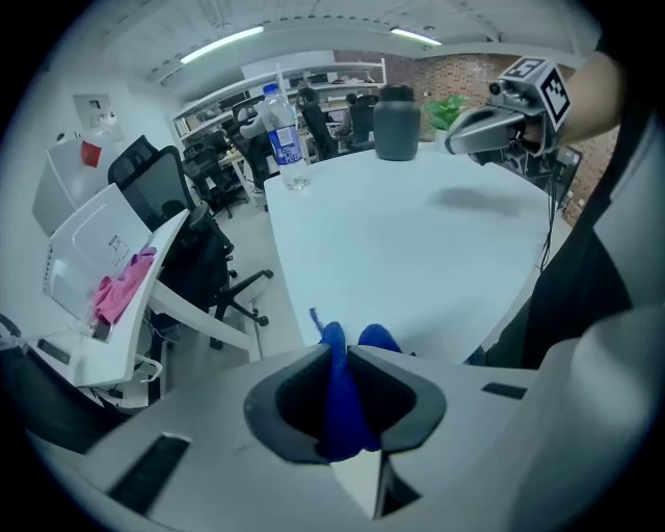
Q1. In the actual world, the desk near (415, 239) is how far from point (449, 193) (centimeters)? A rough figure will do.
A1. 18

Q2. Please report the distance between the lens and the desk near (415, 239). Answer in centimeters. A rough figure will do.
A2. 19

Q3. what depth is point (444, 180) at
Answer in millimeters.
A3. 301

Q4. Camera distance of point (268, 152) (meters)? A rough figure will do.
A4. 1.16

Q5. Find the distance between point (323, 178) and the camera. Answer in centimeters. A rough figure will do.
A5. 37

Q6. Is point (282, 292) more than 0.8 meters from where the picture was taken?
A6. Yes.

